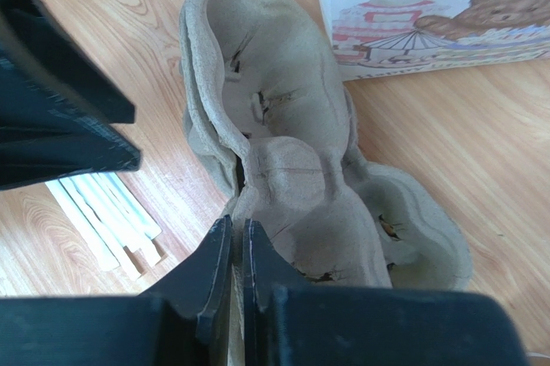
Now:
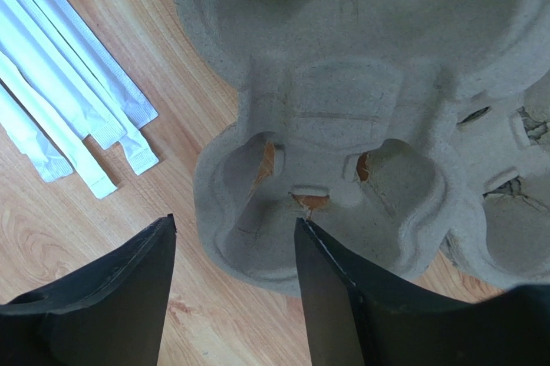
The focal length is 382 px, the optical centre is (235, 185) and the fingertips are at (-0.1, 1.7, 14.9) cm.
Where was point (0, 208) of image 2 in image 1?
[86, 285]
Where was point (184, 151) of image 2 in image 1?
[177, 251]
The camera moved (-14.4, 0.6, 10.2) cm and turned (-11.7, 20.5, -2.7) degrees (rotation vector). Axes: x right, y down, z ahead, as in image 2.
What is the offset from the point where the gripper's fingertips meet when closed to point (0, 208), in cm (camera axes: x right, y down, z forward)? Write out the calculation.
Same point in image 1: (86, 285)
Lens distortion: small
With the camera's turn undone = (86, 285) rotated by (11.7, -20.5, 2.7) degrees = (-101, 206)
Parallax in x = -101 - 0 = -101 px
Pixels from centre = -101 - 235 = -336 px
Depth = (focal length · move right - pixels from centre · move ahead) / parallax = (382 · (-14.4) - (-336) · 10.2) / (-101) = (-5500.8 - (-3427.2)) / (-101) = -2073.6 / (-101) = 20.5 cm
Right of the camera ≈ -12.8 cm
Down from the camera ≈ 1.2 cm
From the fingertips = (right, down, depth) - fingertips = (-12.8, 1.2, 20.5) - (-0.1, 1.7, 14.9) = (-12.7, -0.5, 5.6) cm
Between the fingers? no
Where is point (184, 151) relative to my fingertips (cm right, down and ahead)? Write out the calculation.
Same point in image 1: (177, 251)
Lens distortion: small
With the camera's turn undone = (177, 251) rotated by (11.7, -20.5, 2.7) degrees = (22, 168)
Parallax in x = 22 - 184 = -162 px
Pixels from centre = 22 - 235 = -213 px
Depth = (focal length · move right - pixels from centre · move ahead) / parallax = (382 · (-14.4) - (-213) · 10.2) / (-162) = (-5500.8 - (-2172.6)) / (-162) = -3328.2 / (-162) = 20.5 cm
Right of the camera = (x - centre x) · depth / focal length = (184 - 235) · 20.5 / 382 = -2.7 cm
Down from the camera = (y - centre y) · depth / focal length = (151 - 185) · 20.5 / 382 = -1.8 cm
From the fingertips = (right, down, depth) - fingertips = (-2.7, -1.8, 20.5) - (-0.1, 1.7, 14.9) = (-2.6, -3.5, 5.6) cm
Between the fingers? no
